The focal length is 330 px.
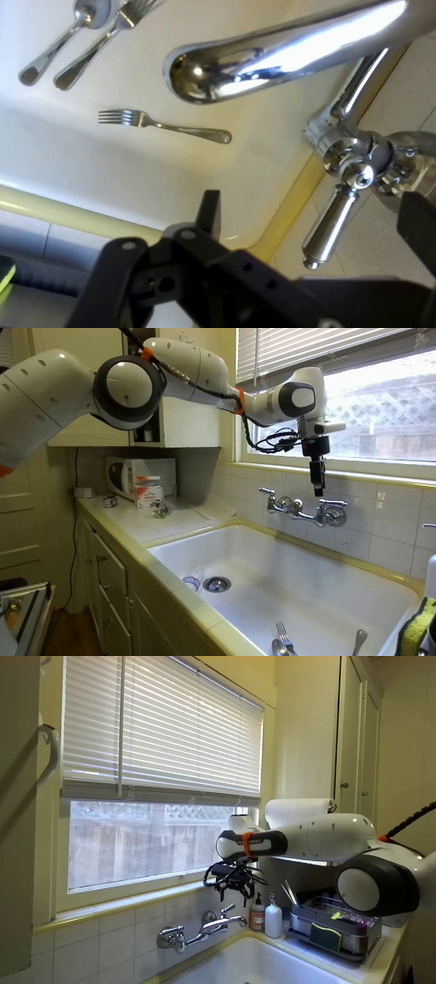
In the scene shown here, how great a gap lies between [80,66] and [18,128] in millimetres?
127

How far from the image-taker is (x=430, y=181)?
0.774 ft

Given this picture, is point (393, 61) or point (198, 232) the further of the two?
point (393, 61)

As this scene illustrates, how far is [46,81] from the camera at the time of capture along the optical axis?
1.744ft

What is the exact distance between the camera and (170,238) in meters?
0.12

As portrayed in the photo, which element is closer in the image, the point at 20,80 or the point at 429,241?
the point at 429,241

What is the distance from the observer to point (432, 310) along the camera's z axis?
0.07 m

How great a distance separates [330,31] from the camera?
0.512 feet

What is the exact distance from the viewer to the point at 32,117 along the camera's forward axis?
0.54 metres

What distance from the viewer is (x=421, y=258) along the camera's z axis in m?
0.13

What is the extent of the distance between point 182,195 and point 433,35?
0.39 meters

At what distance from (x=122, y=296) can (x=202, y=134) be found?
49.3 centimetres

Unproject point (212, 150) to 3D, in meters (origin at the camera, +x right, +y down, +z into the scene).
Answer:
(-0.008, -0.023, 0.587)

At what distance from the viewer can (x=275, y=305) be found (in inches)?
2.92

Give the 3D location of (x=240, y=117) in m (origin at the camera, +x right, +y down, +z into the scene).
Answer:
(0.038, -0.078, 0.558)

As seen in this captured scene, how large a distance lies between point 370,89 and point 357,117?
0.03 meters

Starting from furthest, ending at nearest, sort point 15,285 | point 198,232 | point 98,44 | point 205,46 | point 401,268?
point 98,44 > point 15,285 > point 401,268 > point 205,46 > point 198,232

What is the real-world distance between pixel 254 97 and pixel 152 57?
0.17 metres

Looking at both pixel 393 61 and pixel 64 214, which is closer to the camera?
pixel 393 61

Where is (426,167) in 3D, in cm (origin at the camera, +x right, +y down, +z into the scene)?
(15.6, 0.3, 23.8)

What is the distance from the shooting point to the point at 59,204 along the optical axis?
0.45 m

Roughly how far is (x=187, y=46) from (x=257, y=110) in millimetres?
404

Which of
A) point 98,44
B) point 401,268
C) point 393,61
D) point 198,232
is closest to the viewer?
point 198,232
